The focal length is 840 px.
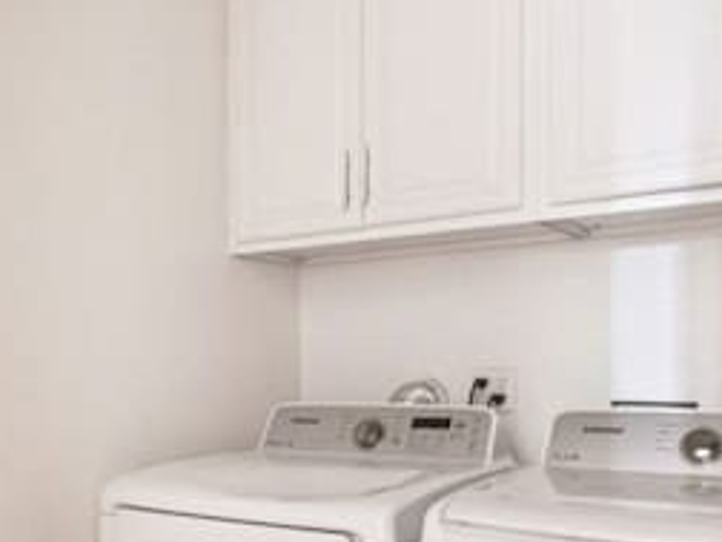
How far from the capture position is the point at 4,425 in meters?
1.64

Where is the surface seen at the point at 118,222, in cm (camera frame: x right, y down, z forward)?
(-57, -11, 196)

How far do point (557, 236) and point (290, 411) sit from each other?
785 millimetres

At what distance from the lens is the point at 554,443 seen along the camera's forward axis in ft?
5.93

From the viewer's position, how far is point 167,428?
2.02 meters

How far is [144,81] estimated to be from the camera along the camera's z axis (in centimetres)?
207

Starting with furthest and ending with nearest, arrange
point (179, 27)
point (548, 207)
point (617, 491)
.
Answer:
point (179, 27), point (548, 207), point (617, 491)

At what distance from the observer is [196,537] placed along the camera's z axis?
1545mm

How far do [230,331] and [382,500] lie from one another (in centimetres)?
92

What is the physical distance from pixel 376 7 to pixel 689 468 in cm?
122

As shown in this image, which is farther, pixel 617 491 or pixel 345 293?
pixel 345 293

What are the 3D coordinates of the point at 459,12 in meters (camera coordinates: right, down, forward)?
(0.20, -0.55, 1.94)

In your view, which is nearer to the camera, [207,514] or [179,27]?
[207,514]

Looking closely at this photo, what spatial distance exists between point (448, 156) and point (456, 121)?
0.24ft

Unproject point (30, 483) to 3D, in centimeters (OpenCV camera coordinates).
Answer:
(-70, 45, 168)

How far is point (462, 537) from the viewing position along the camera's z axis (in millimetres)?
1339

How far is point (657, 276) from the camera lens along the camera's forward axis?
6.54 feet

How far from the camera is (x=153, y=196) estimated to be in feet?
6.75

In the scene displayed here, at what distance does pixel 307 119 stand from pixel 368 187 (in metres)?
0.26

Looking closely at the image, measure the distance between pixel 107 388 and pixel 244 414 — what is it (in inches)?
18.8

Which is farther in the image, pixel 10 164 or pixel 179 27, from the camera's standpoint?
pixel 179 27

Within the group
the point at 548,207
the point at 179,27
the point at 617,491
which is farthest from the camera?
the point at 179,27

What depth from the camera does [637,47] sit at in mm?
1728
